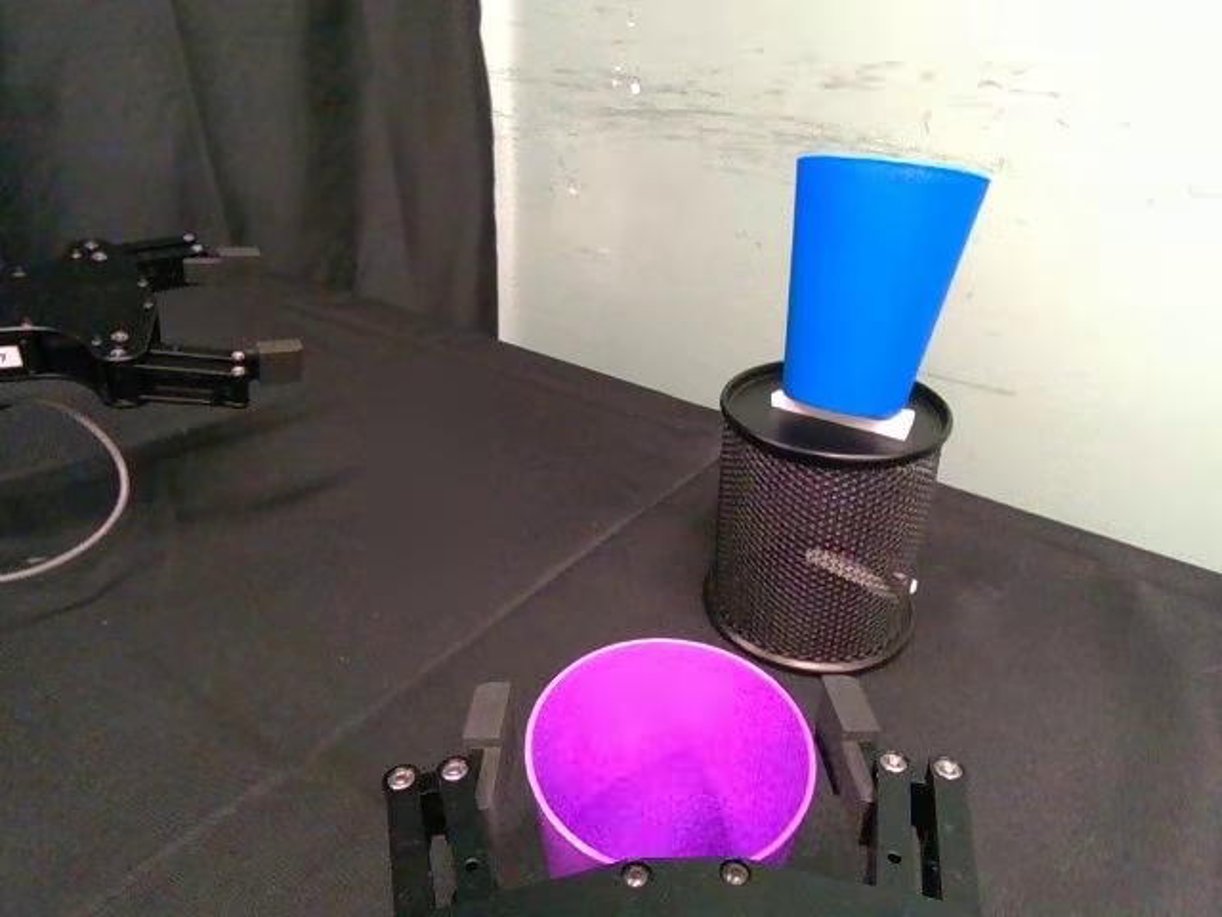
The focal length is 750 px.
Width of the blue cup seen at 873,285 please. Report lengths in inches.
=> 2.0
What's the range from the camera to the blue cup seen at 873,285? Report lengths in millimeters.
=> 240
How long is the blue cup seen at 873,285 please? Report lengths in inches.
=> 3.4
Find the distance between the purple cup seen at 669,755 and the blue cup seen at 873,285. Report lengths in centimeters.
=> 15.8
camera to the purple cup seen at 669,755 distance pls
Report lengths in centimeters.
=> 17.3
